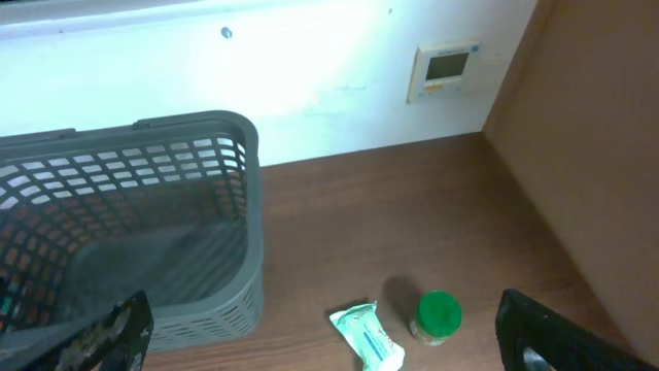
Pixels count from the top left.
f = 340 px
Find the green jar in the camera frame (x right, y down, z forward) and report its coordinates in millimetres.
(164, 208, 498)
